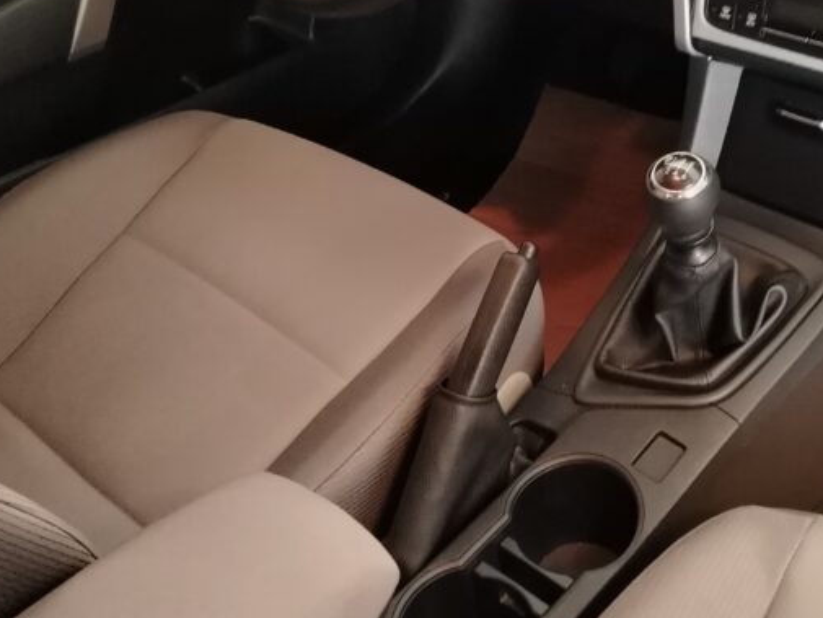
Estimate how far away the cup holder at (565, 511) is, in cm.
73.1
